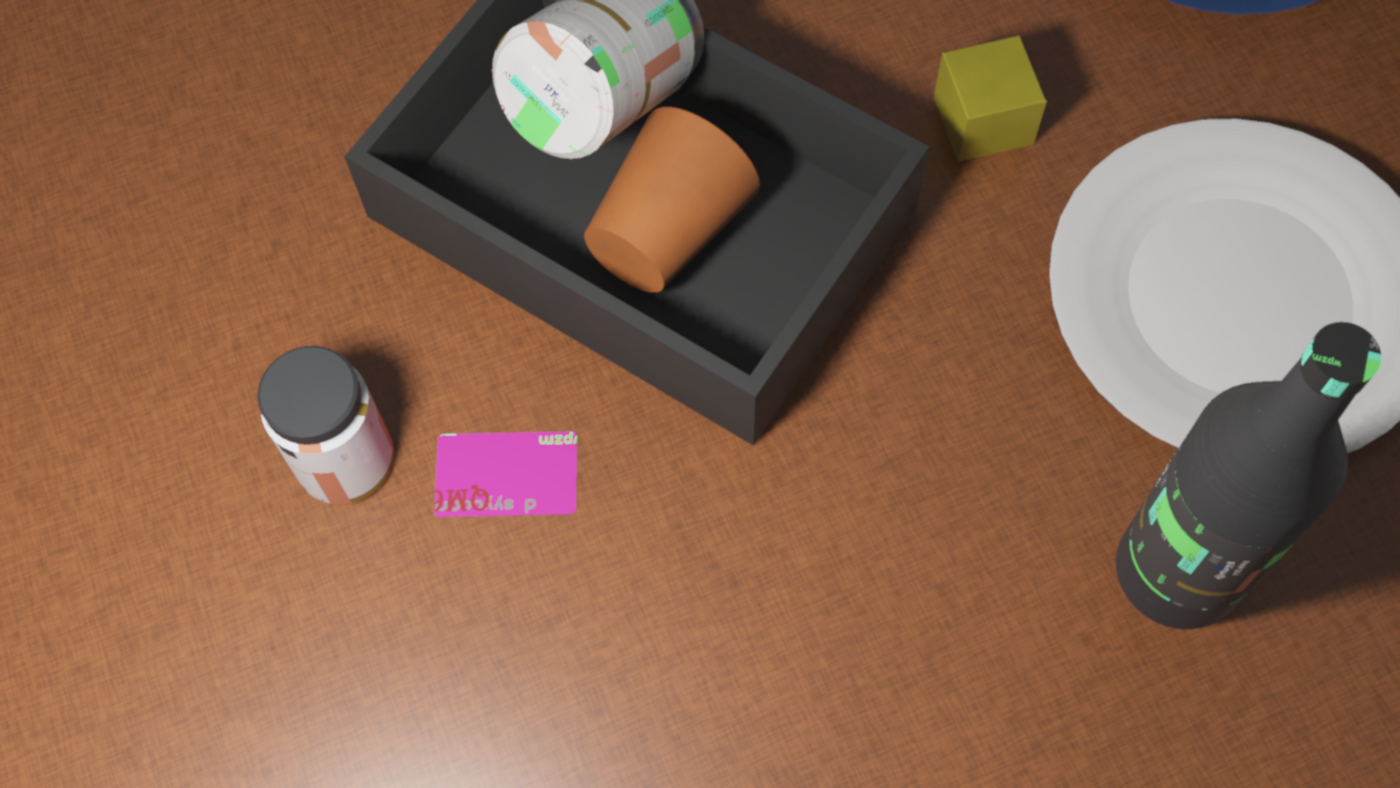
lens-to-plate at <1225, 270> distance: 110 centimeters
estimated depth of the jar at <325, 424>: 95 centimeters
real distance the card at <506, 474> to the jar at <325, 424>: 14 centimeters
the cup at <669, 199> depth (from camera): 104 centimeters
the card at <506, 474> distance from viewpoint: 105 centimeters
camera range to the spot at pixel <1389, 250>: 109 centimeters
